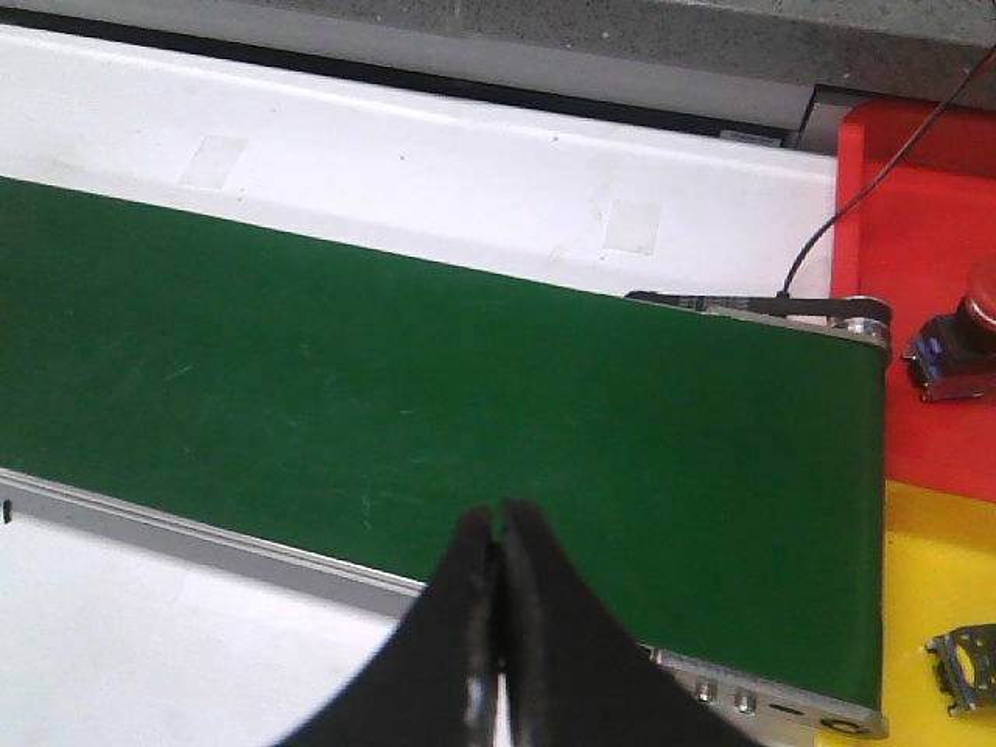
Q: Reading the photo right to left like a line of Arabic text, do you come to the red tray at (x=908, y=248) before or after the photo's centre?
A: Before.
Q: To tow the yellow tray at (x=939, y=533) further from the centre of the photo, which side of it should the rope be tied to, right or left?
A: Right.
